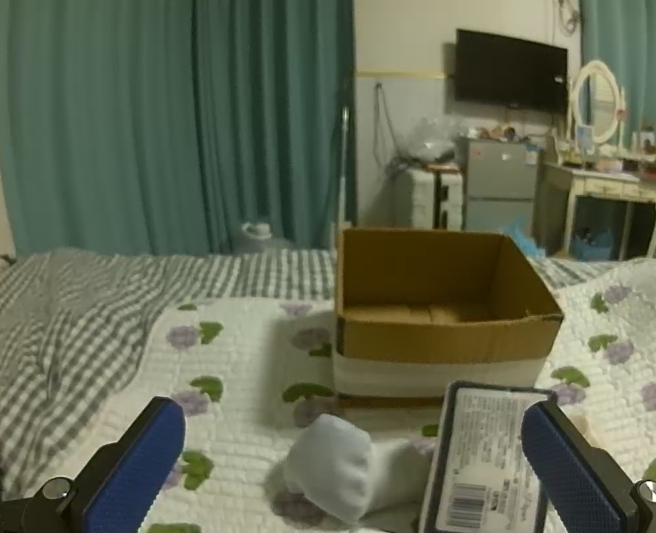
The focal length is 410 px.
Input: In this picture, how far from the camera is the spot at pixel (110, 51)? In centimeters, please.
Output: About 103.5 centimeters.
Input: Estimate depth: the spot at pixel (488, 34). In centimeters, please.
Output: Around 178.8 centimeters.
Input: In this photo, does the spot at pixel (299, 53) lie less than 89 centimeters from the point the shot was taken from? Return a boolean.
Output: False
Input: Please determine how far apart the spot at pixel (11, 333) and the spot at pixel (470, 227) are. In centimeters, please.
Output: Approximately 179.6 centimeters.
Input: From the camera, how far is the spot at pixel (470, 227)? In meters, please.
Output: About 1.831 meters from the camera.
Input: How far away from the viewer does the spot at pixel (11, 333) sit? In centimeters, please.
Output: The spot at pixel (11, 333) sits about 46.4 centimeters away.
